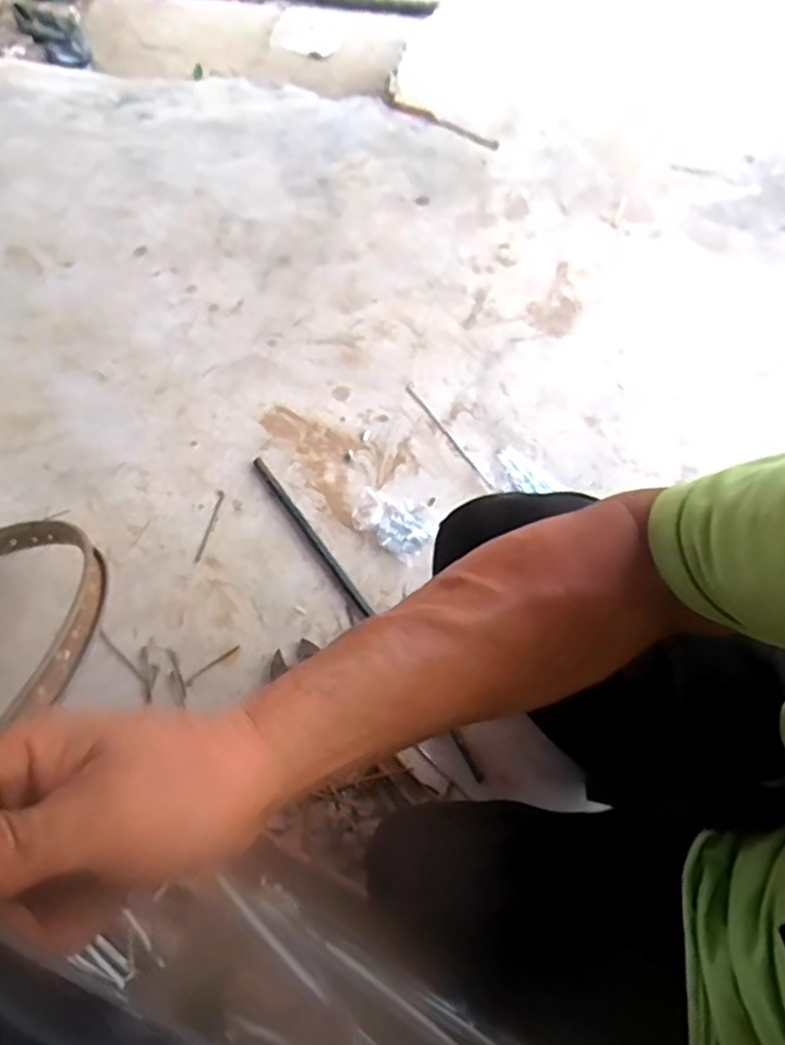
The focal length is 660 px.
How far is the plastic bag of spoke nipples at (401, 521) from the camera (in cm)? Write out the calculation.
Edge pixels: (352, 514), (437, 530)
Actual size: about 12.1 cm
Size in pixels = sqrt((437 - 352)^2 + (530 - 514)^2) = 86 px
Depth = focal length * actual size / size in pixels = 660 * 12.1 / 86 = 92.9 cm
